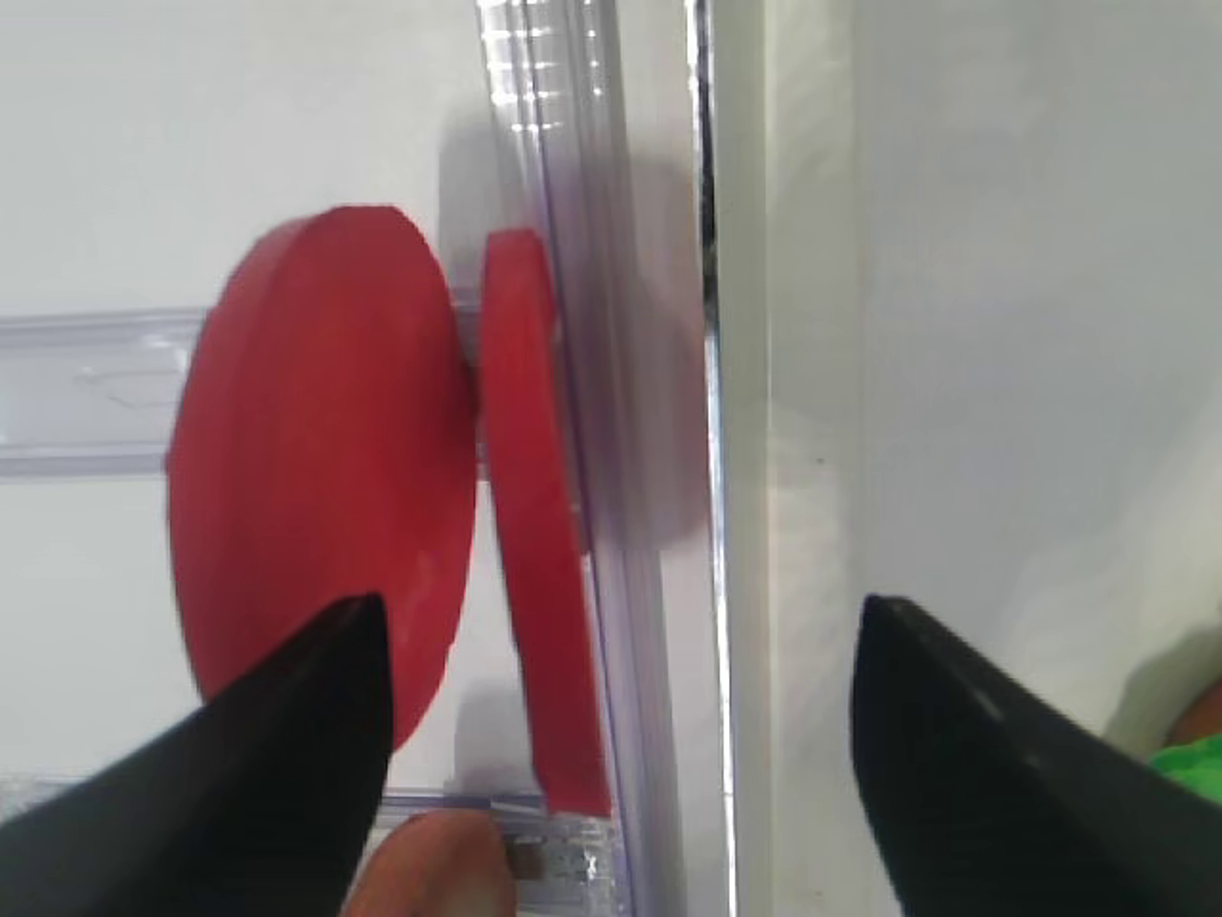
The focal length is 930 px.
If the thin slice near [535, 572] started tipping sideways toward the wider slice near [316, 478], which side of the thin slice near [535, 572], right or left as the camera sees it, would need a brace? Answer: left
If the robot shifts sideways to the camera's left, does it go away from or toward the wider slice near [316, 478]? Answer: toward
